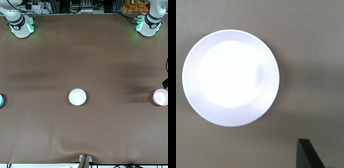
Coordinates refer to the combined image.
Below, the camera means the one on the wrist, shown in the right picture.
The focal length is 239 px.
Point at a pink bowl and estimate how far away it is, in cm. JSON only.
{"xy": [231, 77], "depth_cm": 33.1}
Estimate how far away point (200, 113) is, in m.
0.299
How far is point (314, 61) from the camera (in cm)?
33.1
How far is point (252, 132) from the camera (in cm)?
34.2
